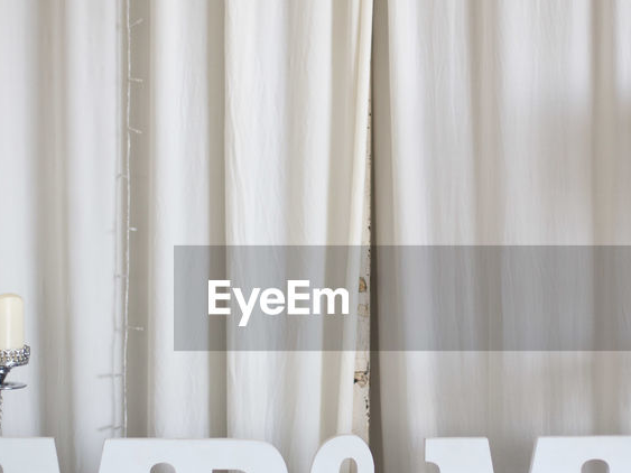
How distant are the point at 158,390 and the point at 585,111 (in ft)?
2.93

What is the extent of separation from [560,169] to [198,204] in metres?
0.64

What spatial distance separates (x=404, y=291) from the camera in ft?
5.84

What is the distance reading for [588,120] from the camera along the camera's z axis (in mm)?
1748

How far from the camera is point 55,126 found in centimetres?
185

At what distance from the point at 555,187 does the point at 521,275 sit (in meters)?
0.16

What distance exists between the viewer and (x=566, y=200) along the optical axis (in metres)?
1.75

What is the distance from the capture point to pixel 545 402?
1.75 m

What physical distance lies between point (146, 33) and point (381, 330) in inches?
26.6

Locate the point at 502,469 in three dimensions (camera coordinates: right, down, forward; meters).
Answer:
(0.33, 0.41, 1.75)

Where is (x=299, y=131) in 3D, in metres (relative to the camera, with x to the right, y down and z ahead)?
(-0.03, -0.18, 1.78)

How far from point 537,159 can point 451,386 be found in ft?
1.39

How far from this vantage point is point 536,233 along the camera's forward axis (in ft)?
5.74

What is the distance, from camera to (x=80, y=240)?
183 cm

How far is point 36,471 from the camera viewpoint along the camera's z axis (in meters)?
1.63

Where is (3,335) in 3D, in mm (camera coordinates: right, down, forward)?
(-480, 155, 1601)

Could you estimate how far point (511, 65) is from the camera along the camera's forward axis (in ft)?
5.73

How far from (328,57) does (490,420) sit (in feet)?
2.29
